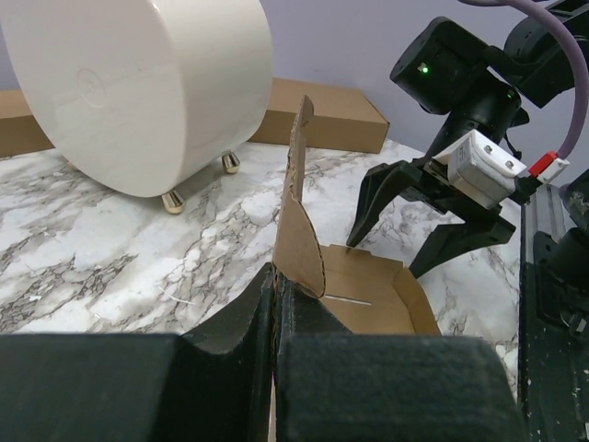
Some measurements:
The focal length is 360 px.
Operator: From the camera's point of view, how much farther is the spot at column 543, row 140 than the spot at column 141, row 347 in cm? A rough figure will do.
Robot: 63 cm
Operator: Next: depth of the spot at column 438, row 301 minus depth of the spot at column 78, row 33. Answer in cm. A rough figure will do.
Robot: 8 cm
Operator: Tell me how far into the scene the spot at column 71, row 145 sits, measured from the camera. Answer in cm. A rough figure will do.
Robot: 41 cm
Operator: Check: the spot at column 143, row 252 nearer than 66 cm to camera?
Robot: yep
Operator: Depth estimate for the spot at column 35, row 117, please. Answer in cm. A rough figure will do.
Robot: 41 cm
